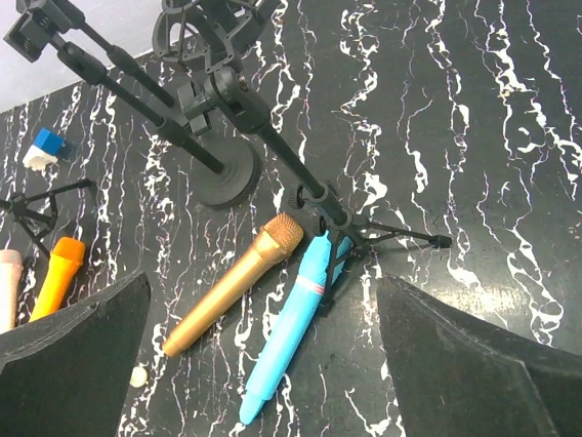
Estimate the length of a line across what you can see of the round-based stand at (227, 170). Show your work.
Actual size ~ 10.7 cm
Edges: (200, 202), (250, 145)
Size in pixels = sqrt((250 - 200)**2 + (202 - 145)**2) = 76 px
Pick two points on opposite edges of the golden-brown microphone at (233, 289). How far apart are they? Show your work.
Actual size ~ 22.7 cm
Edges: (177, 354), (294, 220)
Size in pixels = sqrt((294 - 177)**2 + (354 - 220)**2) = 178 px
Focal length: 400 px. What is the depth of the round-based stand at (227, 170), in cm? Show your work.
Depth = focal length * actual size / size in pixels = 400 * 10.7 / 76 = 56.3 cm
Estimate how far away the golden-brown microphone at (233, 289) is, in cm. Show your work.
Depth = focal length * actual size / size in pixels = 400 * 22.7 / 178 = 51.0 cm
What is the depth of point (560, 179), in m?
0.396
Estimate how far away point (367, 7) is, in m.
0.560
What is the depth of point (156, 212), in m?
0.621
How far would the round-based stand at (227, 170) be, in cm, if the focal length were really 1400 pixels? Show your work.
Depth = focal length * actual size / size in pixels = 1400 * 10.7 / 76 = 197.1 cm
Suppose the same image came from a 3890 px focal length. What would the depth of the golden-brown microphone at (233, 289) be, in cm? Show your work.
Depth = focal length * actual size / size in pixels = 3890 * 22.7 / 178 = 496.1 cm
